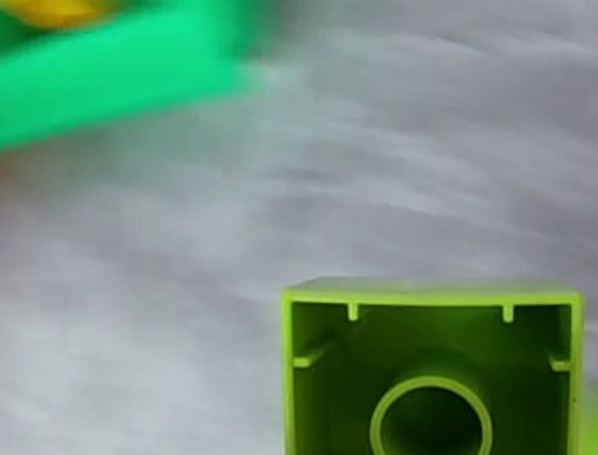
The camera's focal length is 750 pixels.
Let me know the depth of the surface at (418, 392).
Answer: 0.078 metres.
What's the z-distance of the surface at (462, 71) from the camera?
Answer: 0.201 metres.
Depth of the surface at (280, 48) from the viewer?
Answer: 0.231 metres.
I'm trying to figure out if the surface at (494, 342) or the surface at (333, 146) is closer to the camera. Which?
Answer: The surface at (494, 342).
depth from camera for the surface at (452, 432)
Answer: 0.079 metres.
Depth estimate for the surface at (471, 163), please.
Answer: 0.196 metres.
distance from the surface at (471, 163) to the surface at (494, 342)?
Answer: 0.125 metres.
